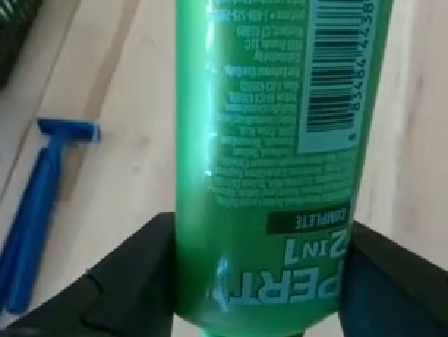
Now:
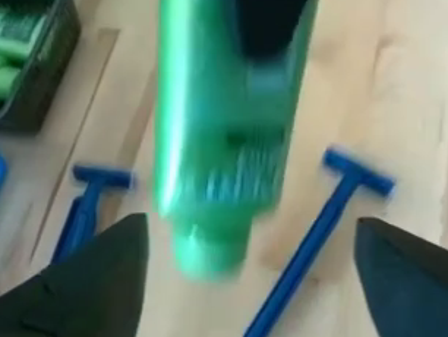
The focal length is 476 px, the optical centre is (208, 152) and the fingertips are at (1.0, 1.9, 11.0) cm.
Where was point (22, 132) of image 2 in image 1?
out of view
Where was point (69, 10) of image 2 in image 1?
out of view
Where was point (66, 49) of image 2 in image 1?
[30, 5]
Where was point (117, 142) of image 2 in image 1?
[83, 97]
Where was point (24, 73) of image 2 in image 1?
out of view
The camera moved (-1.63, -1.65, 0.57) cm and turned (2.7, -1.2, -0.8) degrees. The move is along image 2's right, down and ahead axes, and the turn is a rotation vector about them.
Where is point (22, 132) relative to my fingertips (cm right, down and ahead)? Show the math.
Same point in image 1: out of view, so can't triangulate
Depth ~ 31.2 cm
Right of the camera = (x - centre x) * depth / focal length = (22 - 208) * 31.2 / 476 = -12.2 cm
Down from the camera = (y - centre y) * depth / focal length = (132 - 152) * 31.2 / 476 = -1.3 cm
Offset = (right, down, depth) - fingertips = (-12.2, -1.3, 31.2) - (1.0, 1.9, 11.0) = (-13.2, -3.2, 20.2) cm
Is that point where the fingertips would close? no
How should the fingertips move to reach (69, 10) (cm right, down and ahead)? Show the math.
Same point in image 1: out of view, so can't triangulate
Depth ~ 31.3 cm
Right of the camera = (x - centre x) * depth / focal length = (69 - 208) * 31.3 / 476 = -9.1 cm
Down from the camera = (y - centre y) * depth / focal length = (10 - 152) * 31.3 / 476 = -9.3 cm
Offset = (right, down, depth) - fingertips = (-9.1, -9.3, 31.3) - (1.0, 1.9, 11.0) = (-10.1, -11.2, 20.3) cm
Is that point where the fingertips would close? no
